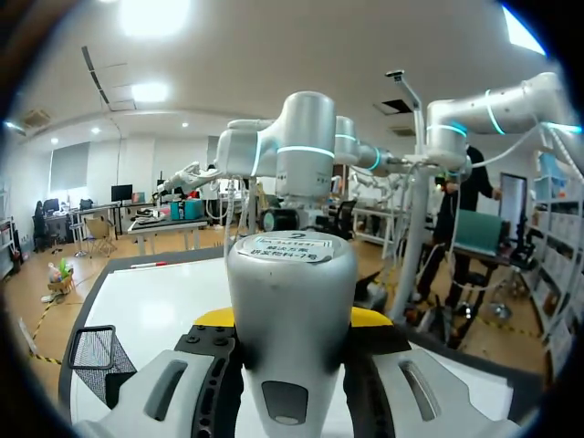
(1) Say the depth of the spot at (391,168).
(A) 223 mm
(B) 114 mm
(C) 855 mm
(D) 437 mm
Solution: (C) 855 mm
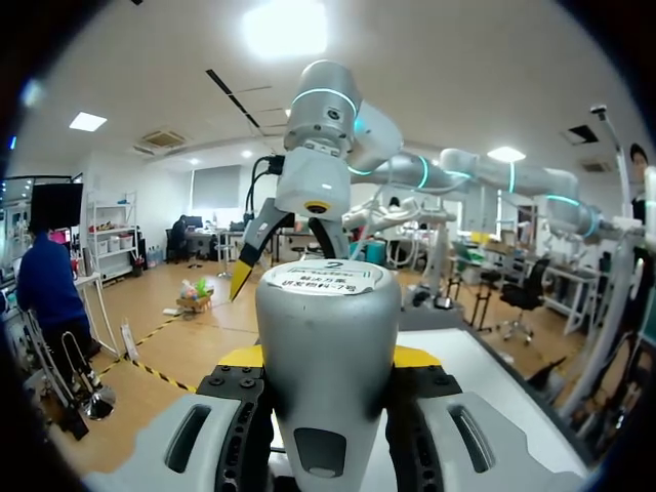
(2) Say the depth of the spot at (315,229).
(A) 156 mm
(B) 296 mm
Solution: (B) 296 mm
